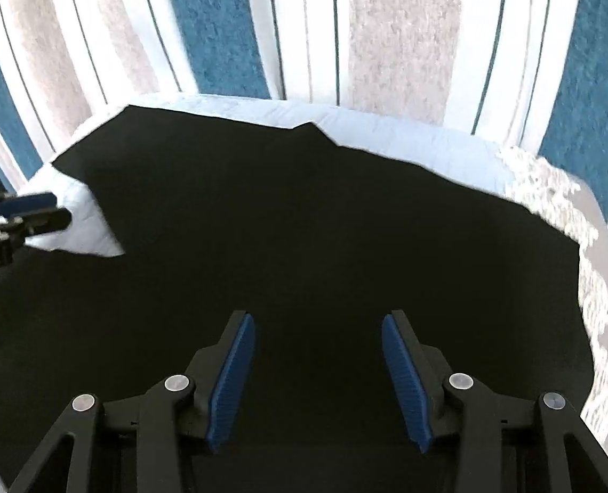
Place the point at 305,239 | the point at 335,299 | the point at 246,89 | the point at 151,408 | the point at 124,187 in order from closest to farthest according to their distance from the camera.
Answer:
the point at 151,408 < the point at 335,299 < the point at 305,239 < the point at 124,187 < the point at 246,89

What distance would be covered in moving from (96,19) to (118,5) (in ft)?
0.25

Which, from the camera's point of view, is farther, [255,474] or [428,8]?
[428,8]

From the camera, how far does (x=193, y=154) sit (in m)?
0.35

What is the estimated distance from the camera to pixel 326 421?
0.17m

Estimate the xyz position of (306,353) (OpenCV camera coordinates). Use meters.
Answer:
(0.001, 0.066, 0.196)

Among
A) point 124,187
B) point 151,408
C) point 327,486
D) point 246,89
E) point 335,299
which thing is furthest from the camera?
point 246,89

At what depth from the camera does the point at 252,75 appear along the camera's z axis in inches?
16.63

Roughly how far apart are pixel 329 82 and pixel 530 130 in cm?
30.5

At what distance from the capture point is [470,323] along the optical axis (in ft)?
0.64

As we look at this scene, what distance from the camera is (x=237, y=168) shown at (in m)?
0.32

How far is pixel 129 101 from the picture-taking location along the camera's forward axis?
512 millimetres

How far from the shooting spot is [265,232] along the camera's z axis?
26.5cm

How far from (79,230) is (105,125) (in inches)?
9.50

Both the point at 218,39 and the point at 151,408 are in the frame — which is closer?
the point at 151,408

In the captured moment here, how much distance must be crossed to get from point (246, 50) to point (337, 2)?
139 millimetres

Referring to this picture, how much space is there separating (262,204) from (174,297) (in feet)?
0.36

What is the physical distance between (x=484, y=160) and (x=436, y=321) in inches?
8.59

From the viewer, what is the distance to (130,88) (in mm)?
510

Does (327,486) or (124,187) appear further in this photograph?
(124,187)

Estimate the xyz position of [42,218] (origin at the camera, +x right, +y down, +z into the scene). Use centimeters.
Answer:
(-22.1, -2.1, 21.1)

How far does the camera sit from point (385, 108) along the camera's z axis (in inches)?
16.32

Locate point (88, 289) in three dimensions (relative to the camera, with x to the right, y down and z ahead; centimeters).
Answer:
(-17.9, 3.7, 22.9)
